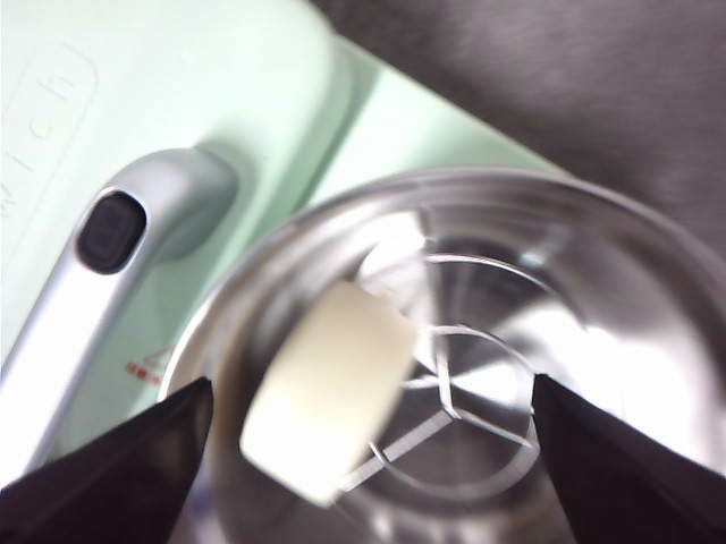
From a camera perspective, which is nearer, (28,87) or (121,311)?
(121,311)

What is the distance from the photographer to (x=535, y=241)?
0.145 meters

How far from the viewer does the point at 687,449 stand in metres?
0.136

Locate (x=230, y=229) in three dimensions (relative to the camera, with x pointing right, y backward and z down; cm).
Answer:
(-4.8, -17.3, -1.4)

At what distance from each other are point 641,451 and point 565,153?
0.611 ft

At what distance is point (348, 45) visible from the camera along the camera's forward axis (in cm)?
19.7

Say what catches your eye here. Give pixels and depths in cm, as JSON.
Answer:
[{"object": "smooth bun", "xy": [326, 391], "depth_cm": 13.4}]

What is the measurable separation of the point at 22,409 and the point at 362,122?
0.145 meters

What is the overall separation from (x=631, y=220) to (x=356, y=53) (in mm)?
123

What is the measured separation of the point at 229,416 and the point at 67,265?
0.196 ft

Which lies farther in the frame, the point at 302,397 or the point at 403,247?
the point at 403,247

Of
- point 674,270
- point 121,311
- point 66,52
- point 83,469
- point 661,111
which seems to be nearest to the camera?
point 83,469

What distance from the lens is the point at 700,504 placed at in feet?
0.233

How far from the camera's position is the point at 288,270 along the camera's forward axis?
13.6 centimetres

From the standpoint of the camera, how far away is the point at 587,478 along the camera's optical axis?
0.314 ft

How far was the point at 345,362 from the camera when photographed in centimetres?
13.4

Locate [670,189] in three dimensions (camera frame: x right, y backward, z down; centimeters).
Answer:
(13.9, -24.0, -3.8)

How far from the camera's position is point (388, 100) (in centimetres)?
19.5
